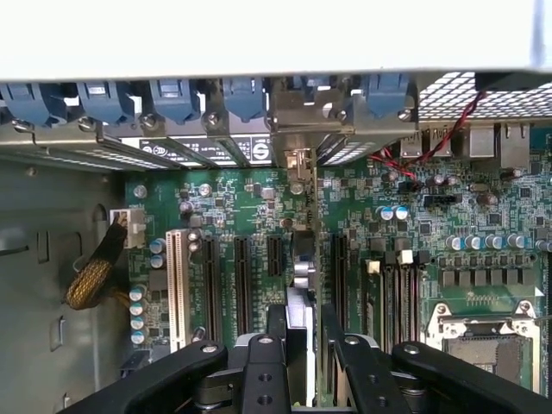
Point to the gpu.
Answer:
(301, 276)

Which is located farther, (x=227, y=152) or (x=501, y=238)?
(x=501, y=238)

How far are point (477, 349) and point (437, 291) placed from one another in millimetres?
46

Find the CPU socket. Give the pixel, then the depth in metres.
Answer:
[483,345], 0.220 metres

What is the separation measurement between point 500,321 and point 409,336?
59 millimetres

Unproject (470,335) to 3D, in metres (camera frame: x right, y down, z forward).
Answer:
(0.127, 0.081, 0.219)

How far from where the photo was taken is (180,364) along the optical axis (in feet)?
0.30

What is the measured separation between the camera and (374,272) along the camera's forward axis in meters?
0.22

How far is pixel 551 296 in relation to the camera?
0.727 feet

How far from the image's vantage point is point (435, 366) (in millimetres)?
92

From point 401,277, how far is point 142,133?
0.582ft

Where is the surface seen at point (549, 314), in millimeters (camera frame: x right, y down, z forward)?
(182, 68, 222)

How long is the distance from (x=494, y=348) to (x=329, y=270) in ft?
0.40

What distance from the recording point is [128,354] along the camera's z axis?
0.22 m

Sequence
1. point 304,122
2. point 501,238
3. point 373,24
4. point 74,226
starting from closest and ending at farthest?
point 373,24 → point 304,122 → point 74,226 → point 501,238

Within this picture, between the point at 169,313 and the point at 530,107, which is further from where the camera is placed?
the point at 169,313

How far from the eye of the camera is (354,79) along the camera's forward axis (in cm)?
10.2

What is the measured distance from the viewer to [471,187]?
21.8 cm

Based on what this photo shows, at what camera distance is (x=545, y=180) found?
0.718ft
